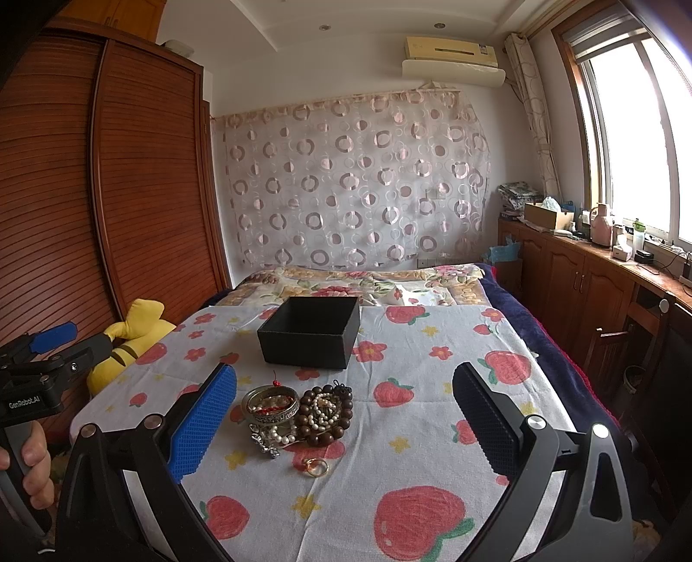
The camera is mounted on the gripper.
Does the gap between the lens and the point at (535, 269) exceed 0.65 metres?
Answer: Yes.
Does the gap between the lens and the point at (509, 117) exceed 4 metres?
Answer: No.
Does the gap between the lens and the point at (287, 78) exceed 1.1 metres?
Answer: Yes.
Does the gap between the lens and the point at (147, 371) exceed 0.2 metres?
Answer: Yes.
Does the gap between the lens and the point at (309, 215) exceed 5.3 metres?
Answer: No.
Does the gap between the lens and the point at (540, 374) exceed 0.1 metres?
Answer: Yes.
